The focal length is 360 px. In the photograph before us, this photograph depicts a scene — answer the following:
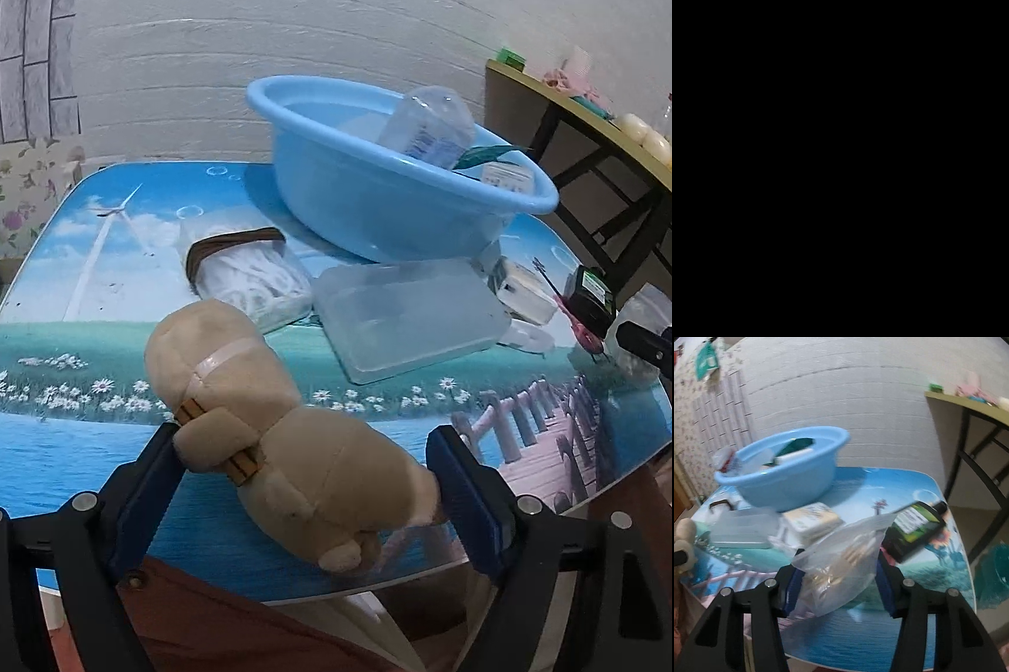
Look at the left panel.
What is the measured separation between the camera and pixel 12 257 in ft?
2.297

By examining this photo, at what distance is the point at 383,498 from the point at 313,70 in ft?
2.548

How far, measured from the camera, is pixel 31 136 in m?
0.490

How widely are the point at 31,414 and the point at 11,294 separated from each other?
0.098m

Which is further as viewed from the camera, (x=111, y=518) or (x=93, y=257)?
(x=93, y=257)

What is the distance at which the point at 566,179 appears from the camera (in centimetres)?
67.9

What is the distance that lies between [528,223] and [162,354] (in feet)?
1.552

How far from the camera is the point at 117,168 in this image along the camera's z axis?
28.1 centimetres

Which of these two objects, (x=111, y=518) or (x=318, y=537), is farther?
(x=318, y=537)

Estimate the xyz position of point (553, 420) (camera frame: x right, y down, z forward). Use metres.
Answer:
(0.146, 0.056, 0.204)

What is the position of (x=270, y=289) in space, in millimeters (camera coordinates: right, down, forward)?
(-34, -24, 184)

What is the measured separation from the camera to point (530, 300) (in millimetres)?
235

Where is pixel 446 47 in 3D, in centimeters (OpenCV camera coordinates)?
(26.1, -63.1, 58.1)

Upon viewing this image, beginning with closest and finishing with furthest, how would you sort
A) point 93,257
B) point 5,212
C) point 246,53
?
point 93,257
point 246,53
point 5,212

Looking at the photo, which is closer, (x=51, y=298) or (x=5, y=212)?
(x=51, y=298)

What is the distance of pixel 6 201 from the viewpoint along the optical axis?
0.576 metres

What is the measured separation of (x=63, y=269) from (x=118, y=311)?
0.212 ft

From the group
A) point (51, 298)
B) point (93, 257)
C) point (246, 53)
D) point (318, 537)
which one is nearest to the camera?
point (318, 537)

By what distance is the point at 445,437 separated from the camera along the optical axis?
4.04 inches

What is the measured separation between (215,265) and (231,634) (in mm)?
172

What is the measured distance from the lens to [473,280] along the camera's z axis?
0.740ft

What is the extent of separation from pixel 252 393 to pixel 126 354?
0.101 m

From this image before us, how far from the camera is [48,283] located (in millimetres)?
175
